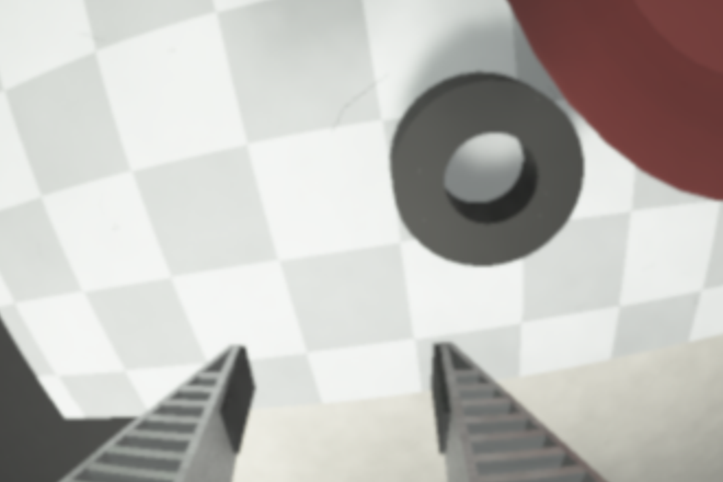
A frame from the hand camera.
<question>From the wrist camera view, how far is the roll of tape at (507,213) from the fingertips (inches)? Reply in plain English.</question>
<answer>From the fingertips, the distance to the roll of tape at (507,213) comes to 3.3 in.</answer>
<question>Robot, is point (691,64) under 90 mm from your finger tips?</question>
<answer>no</answer>
